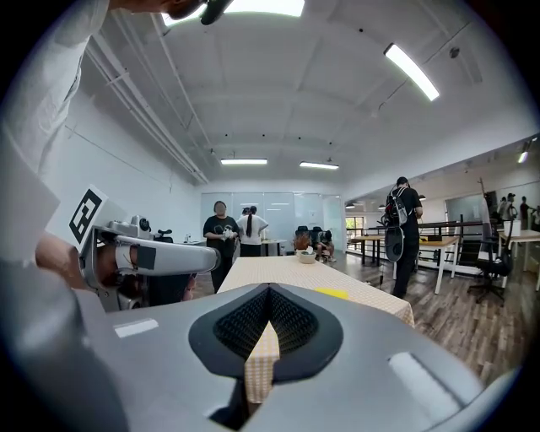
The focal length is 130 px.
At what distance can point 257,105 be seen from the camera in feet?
7.282

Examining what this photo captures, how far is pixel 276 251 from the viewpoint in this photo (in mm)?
3845

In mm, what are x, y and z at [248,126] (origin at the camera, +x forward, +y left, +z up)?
(2827, 558, 2288)

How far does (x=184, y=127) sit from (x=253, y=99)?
153.8 cm

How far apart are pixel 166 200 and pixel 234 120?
96.16 inches

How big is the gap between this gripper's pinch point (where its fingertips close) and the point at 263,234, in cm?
397.7

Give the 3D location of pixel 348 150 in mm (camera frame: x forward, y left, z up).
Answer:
(3698, -2713, 2284)

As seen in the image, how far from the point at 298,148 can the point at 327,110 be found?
4.495ft

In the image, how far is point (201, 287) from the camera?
82.09 inches

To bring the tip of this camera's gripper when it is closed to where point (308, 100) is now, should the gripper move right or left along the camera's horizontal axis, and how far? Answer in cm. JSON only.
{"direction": "right", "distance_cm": 80.8}

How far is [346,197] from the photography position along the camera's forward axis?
455.8 cm

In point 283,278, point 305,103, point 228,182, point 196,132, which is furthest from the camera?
point 228,182

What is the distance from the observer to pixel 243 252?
2641 millimetres

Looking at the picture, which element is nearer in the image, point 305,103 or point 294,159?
point 305,103

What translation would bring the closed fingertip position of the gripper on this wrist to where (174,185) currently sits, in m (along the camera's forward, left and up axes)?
(2.568, 2.383, 0.834)

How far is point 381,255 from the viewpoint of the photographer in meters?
3.131

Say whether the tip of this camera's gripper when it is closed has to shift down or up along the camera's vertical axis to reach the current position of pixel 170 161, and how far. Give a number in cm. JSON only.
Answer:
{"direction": "up", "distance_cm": 139.3}

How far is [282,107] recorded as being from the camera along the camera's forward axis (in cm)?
228.5

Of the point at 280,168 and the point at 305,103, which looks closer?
the point at 305,103

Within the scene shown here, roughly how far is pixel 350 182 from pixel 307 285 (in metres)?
4.878

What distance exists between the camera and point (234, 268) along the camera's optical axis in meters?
0.969

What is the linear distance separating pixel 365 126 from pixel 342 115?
2.718 feet

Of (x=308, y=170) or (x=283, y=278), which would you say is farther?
(x=308, y=170)

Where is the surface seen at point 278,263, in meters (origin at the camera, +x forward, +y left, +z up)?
(1.126, -0.078, -0.433)

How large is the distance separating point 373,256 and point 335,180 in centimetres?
312.3

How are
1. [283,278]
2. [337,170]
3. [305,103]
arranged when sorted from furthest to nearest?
[337,170]
[305,103]
[283,278]

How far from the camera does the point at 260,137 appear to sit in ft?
10.722
